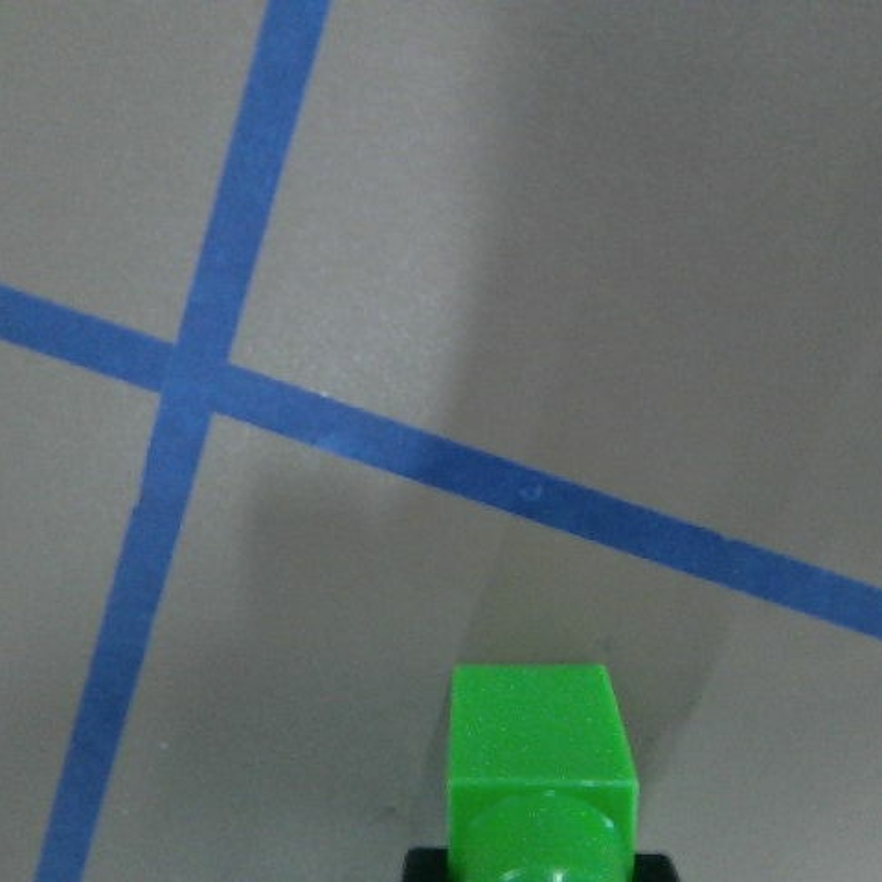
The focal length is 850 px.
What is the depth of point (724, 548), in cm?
16.5
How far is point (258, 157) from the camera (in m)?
0.147
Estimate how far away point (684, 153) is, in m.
0.146
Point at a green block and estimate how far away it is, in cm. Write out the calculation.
Position in the image: (542, 789)
Opposite edges: (449, 773), (634, 773)
Size in pixels = 634 - 449 = 185 px
Real size ≈ 2.9 cm
Distance = focal length * real size / size in pixels = 850 * 2.9 / 185 = 13.3 cm
